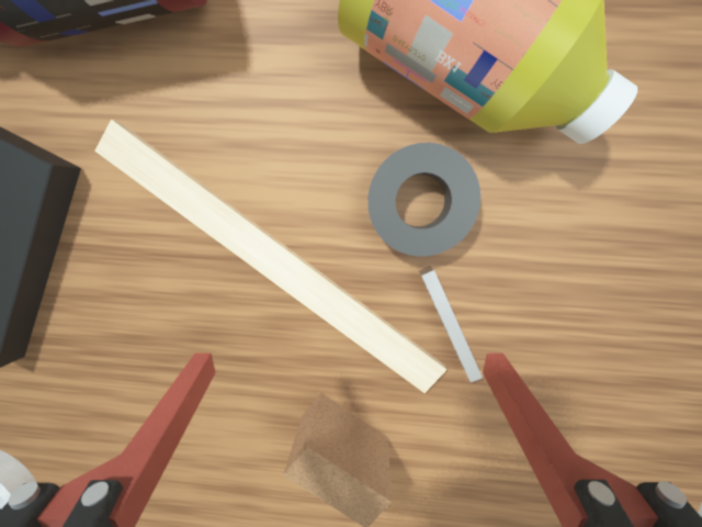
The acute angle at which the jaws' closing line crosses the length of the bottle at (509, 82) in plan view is 32°.
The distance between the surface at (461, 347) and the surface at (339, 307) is 8.3cm.
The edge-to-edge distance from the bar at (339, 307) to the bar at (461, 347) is 1.1cm.
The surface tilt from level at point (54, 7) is 72°.
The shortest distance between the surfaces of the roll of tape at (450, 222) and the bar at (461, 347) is 1.1cm.
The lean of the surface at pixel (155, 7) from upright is 6°.
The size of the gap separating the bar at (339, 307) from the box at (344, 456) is 4.8cm.
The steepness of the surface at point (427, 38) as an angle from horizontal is 49°.
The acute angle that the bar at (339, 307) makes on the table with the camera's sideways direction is 37°.
